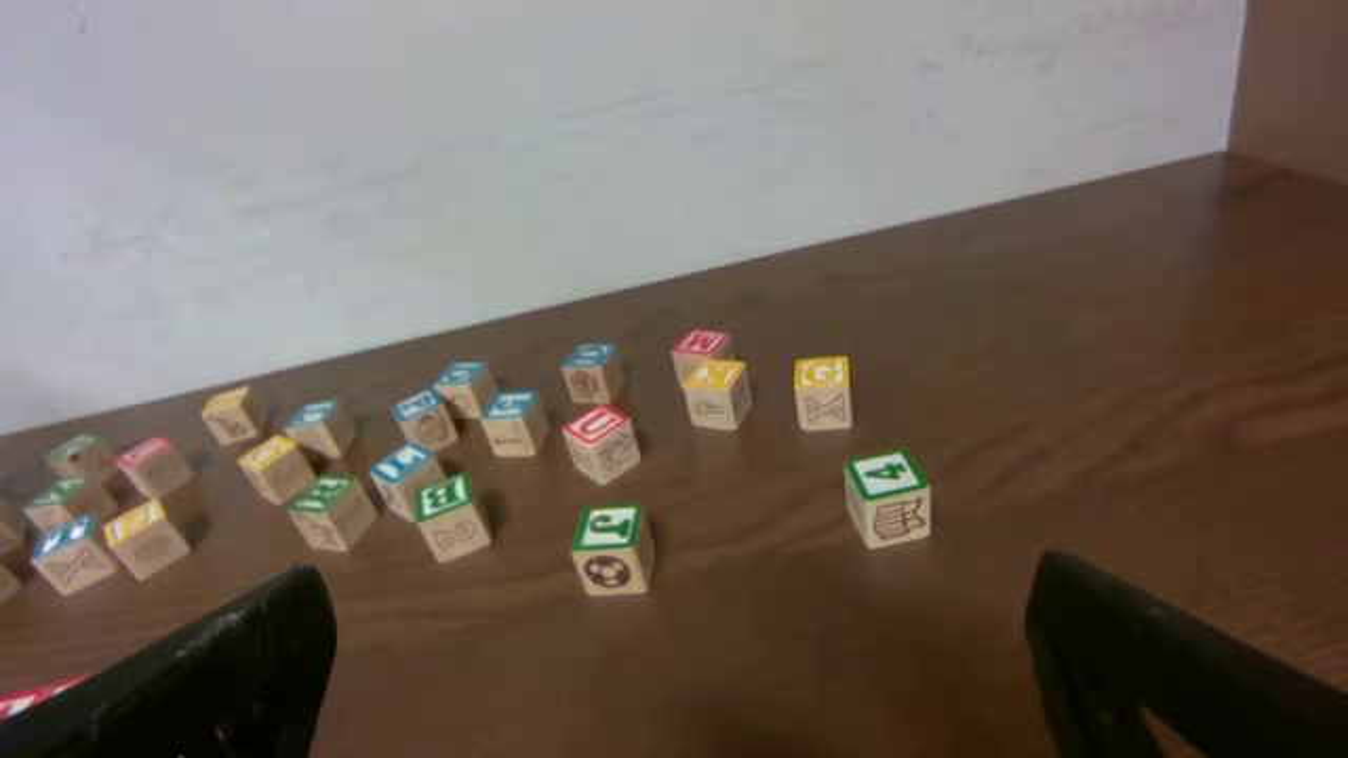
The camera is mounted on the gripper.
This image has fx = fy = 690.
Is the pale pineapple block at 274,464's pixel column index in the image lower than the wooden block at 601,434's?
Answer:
Yes.
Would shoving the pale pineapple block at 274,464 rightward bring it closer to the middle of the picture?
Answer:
Yes.
